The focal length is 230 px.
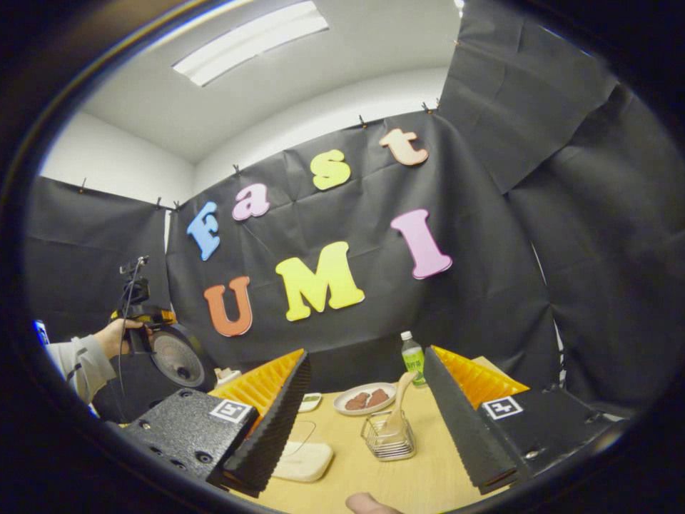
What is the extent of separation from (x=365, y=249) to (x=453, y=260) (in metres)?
0.35

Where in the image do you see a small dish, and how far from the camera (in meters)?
(310, 402), 0.638 meters

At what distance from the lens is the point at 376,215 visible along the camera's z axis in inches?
37.48

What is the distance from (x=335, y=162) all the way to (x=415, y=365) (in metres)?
1.05

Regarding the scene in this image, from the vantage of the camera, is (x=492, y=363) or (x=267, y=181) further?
(x=267, y=181)

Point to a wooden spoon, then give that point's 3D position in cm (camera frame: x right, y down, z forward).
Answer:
[399, 400], at (10.0, 29.9, 34.0)

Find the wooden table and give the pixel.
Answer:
(427,478)

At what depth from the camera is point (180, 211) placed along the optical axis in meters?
1.26

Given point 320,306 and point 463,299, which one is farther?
point 320,306

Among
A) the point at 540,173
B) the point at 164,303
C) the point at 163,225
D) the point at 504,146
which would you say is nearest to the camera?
the point at 540,173

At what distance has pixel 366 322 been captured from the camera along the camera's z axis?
0.84 m

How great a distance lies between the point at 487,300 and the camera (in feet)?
2.44

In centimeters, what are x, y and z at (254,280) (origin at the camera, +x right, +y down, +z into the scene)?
(-41.0, 12.0, 101.6)

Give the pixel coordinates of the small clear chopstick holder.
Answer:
(389,441)

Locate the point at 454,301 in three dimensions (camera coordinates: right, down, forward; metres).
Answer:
(0.417, 0.190, 0.783)

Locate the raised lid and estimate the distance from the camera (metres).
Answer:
(178, 360), 0.448 metres

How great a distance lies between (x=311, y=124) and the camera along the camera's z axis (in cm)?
165.0

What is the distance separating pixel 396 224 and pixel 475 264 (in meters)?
0.36

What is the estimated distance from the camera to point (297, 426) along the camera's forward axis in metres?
0.47

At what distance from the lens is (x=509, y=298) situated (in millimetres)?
715

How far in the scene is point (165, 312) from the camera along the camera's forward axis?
17.20 inches

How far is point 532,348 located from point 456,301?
1.482 ft

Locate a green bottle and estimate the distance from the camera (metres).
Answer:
(411, 357), 0.579 metres
